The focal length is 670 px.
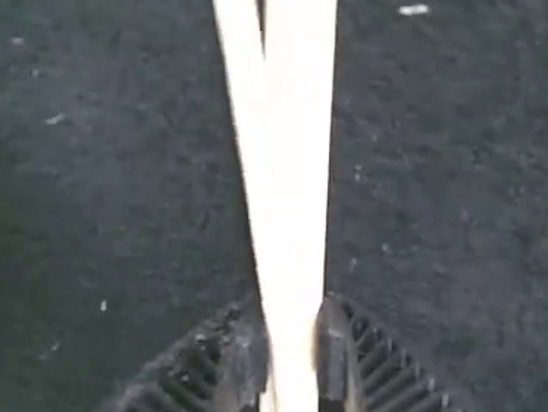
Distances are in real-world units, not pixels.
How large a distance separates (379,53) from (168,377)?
0.060 m

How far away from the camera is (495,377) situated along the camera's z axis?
118 mm

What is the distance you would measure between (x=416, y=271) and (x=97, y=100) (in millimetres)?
60

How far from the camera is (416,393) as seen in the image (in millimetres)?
98

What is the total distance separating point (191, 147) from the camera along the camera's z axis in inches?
4.44

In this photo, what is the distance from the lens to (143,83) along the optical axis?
111mm

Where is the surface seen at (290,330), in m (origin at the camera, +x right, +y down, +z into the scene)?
(0.003, 0.021, 0.114)

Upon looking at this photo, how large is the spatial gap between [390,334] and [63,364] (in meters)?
0.060

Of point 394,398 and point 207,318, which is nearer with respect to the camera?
point 394,398

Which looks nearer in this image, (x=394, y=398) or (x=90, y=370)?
(x=394, y=398)

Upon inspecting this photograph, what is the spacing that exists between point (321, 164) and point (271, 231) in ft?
0.047

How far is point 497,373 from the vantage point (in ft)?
0.385

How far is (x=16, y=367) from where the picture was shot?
0.413 ft

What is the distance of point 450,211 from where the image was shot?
11.1 centimetres

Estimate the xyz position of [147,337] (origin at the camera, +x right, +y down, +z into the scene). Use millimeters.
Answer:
(-23, 24, 122)

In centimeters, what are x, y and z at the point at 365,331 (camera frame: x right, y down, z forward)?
(1.5, 2.1, 10.9)

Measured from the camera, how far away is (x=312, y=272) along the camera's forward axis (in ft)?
0.369

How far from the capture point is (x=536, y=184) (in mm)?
109

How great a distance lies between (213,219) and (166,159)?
0.013m

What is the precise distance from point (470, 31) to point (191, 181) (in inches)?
2.02
